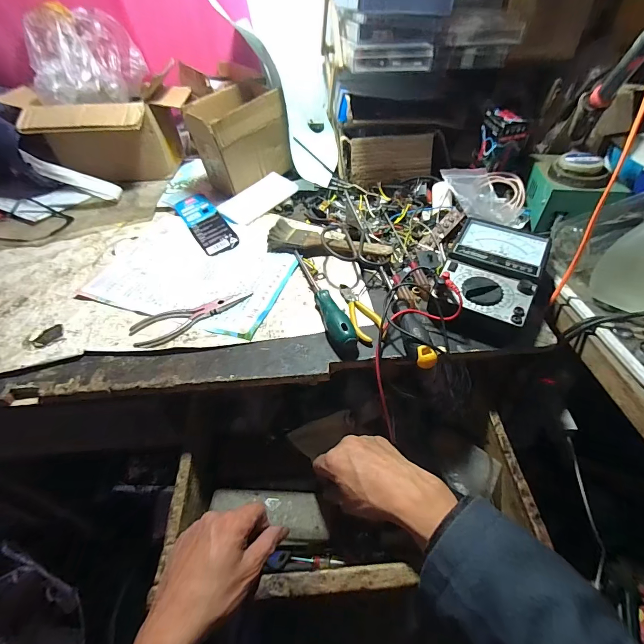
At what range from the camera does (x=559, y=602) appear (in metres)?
0.291

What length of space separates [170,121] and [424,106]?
492 millimetres

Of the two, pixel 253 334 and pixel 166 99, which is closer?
pixel 253 334

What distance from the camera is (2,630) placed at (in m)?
0.807

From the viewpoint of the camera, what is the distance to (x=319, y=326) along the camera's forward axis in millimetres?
454

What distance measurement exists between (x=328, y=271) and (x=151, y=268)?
26.8 cm

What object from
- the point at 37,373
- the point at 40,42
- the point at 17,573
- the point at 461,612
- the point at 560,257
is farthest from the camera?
the point at 17,573

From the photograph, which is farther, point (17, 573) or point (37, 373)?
point (17, 573)

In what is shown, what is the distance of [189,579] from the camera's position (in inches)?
12.86

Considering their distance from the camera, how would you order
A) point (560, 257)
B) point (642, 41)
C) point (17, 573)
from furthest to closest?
point (17, 573)
point (560, 257)
point (642, 41)

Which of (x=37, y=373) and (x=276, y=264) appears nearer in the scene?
(x=37, y=373)

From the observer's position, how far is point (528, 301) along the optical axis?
1.342 ft

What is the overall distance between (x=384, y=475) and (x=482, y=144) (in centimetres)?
51.6

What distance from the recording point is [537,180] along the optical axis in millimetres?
549

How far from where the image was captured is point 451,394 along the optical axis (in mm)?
494

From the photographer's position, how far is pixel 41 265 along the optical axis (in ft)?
1.874

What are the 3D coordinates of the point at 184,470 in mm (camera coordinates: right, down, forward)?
(-162, 174, 434)

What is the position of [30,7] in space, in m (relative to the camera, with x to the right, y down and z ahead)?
(-0.504, -0.545, 0.602)

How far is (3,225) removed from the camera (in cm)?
65.0

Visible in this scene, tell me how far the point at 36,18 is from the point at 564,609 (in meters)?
1.076

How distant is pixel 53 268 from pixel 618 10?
98.7 centimetres

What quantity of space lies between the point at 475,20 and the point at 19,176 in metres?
0.855

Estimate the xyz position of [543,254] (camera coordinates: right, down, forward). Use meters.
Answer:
(0.278, -0.086, 0.443)
